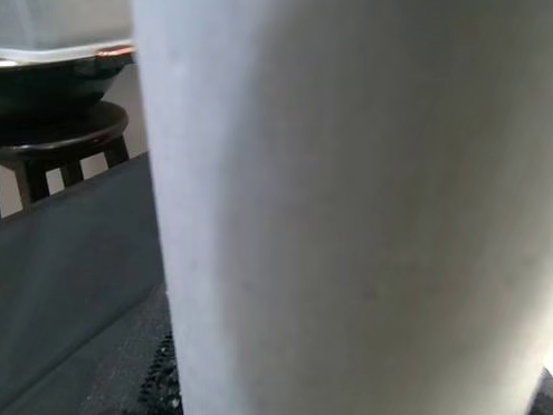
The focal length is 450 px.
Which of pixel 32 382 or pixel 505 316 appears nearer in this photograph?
pixel 505 316

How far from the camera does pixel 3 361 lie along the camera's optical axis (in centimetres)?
23.9

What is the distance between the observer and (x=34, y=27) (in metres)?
0.57

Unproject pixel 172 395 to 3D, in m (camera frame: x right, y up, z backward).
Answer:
(-0.014, -0.026, -0.062)

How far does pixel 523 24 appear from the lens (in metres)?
0.04

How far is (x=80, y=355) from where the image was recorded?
24.5 cm

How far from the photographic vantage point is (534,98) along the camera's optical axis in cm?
4.1

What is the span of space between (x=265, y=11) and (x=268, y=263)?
2.6cm

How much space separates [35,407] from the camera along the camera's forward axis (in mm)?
216

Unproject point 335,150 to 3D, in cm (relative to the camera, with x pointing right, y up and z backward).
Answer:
(0.6, 0.5, -4.4)

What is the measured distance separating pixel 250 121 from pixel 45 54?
0.67 metres

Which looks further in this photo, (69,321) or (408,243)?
(69,321)

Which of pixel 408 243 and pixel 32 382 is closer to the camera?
pixel 408 243

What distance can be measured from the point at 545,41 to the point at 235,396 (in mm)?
52

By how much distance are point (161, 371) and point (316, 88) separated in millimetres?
45

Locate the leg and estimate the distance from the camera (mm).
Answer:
(352, 214), 46 mm

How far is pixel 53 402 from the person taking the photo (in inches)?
8.65

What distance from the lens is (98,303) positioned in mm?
279
